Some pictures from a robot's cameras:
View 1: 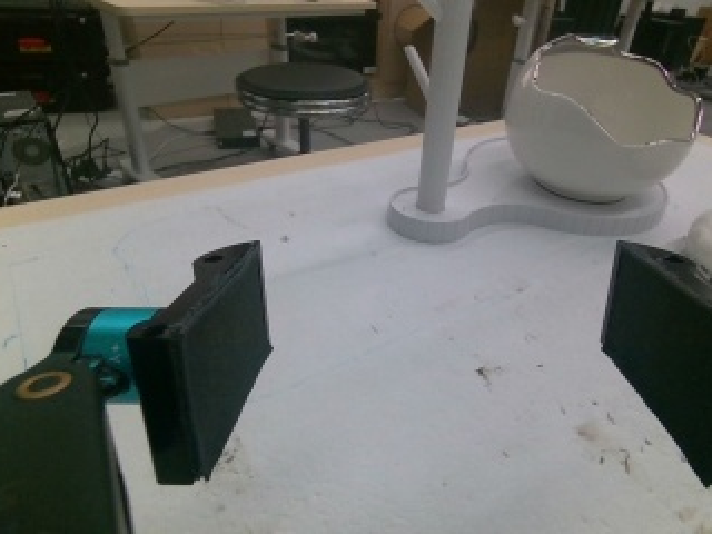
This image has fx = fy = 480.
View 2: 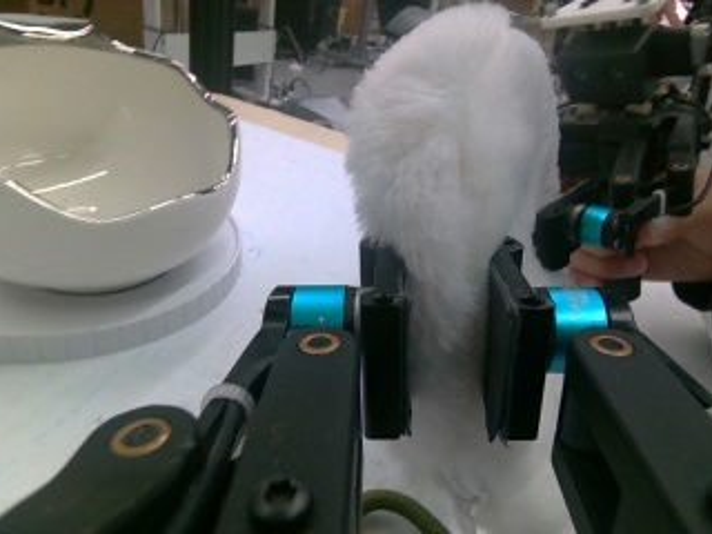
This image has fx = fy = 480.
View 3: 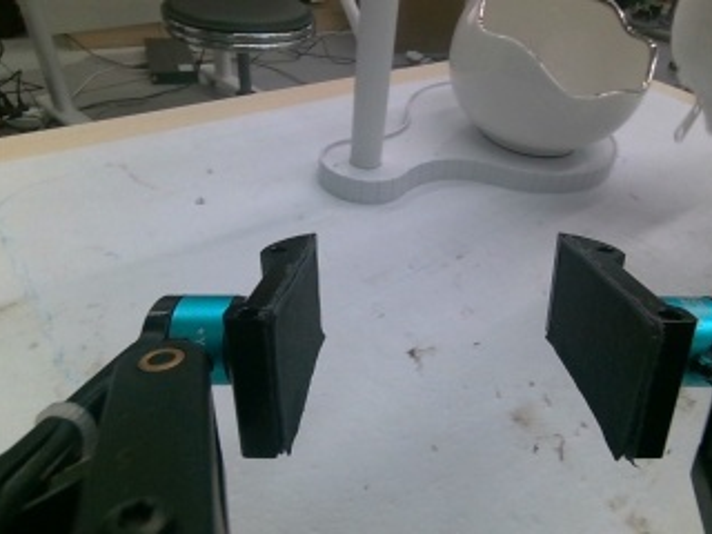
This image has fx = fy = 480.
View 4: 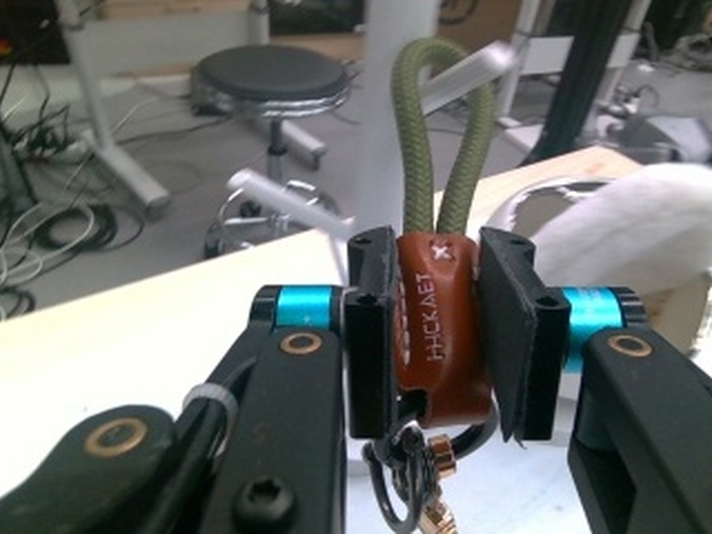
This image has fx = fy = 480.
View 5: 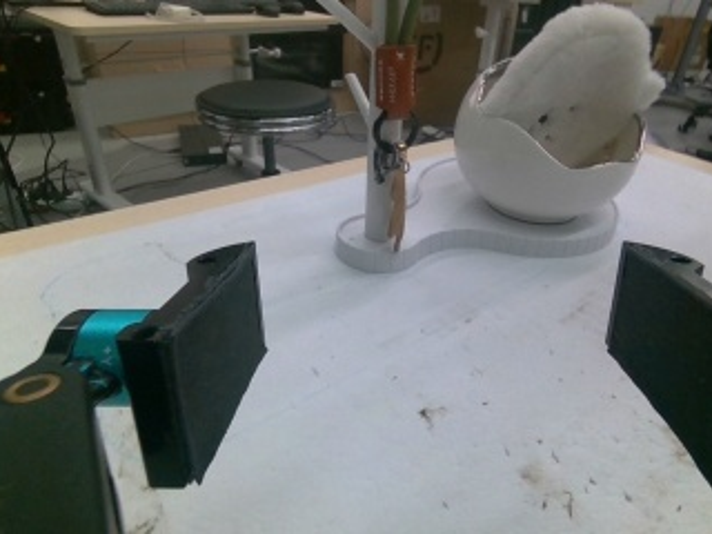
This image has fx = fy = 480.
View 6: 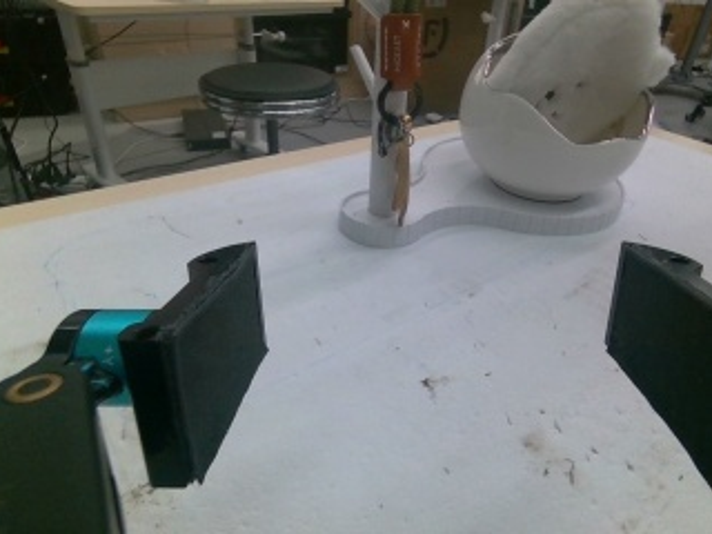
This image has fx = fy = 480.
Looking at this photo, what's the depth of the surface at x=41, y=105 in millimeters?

2343

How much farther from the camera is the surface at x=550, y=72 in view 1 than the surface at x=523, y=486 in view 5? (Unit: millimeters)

176

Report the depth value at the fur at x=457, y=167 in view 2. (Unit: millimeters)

96

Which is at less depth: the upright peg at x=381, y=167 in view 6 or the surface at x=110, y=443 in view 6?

surface at x=110, y=443 in view 6

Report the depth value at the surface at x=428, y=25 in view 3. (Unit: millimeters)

2536

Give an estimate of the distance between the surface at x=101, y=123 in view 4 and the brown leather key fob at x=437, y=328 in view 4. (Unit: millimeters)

1749

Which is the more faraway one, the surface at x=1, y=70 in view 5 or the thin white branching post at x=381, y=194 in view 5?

surface at x=1, y=70 in view 5

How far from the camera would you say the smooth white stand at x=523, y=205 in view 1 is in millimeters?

344

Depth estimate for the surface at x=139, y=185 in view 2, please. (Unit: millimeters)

282

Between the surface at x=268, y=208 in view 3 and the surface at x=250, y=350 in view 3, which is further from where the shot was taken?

surface at x=268, y=208 in view 3

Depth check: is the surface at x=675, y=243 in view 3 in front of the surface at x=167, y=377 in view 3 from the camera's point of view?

No

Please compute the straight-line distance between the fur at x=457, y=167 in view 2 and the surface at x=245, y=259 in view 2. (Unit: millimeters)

230

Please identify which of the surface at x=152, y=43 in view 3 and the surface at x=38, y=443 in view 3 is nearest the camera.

surface at x=38, y=443 in view 3

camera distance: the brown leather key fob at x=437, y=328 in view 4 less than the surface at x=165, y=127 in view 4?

Yes

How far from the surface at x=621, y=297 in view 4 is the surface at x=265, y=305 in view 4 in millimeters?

66

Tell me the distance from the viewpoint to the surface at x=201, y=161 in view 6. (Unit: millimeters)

2037

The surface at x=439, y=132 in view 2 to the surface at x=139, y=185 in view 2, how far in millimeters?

232

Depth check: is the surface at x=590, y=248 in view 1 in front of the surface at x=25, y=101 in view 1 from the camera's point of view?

Yes

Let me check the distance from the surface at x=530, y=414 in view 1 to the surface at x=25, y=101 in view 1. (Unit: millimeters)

1734

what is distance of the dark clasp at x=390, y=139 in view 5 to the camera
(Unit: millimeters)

291

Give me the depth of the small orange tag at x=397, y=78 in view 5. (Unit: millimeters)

270

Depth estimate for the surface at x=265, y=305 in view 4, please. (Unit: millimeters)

91

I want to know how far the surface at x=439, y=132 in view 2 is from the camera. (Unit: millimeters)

97

